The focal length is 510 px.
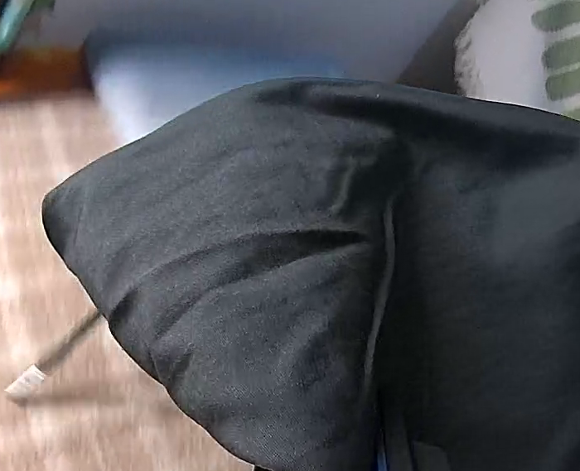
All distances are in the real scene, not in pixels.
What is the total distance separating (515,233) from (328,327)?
107mm

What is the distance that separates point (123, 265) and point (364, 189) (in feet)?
0.249

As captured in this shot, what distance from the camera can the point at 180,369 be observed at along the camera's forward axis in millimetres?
110

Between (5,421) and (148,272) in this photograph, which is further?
(5,421)

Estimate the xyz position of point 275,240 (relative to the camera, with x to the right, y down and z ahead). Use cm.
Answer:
(-0.4, 0.1, 12.8)

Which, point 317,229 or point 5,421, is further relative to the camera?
point 5,421

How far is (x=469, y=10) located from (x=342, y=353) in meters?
0.614

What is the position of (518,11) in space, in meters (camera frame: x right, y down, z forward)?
(0.260, -0.270, 0.515)

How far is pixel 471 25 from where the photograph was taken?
1.882 ft

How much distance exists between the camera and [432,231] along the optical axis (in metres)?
0.176

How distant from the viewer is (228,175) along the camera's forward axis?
146mm

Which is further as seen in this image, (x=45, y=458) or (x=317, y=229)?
(x=45, y=458)

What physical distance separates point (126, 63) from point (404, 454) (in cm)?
38.1

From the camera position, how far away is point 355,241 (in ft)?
0.438

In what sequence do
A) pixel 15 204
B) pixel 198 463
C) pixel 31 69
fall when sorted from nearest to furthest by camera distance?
pixel 198 463
pixel 15 204
pixel 31 69

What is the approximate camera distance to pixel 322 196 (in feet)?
0.473

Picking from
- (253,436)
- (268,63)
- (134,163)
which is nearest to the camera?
(253,436)

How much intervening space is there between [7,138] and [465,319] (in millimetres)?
307

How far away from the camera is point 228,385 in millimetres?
103

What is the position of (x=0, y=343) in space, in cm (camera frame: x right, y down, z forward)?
(-14.2, 5.0, 21.5)

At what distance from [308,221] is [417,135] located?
77mm

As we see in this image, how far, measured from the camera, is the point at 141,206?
5.57 inches

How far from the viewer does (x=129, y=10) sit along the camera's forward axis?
41.2 cm
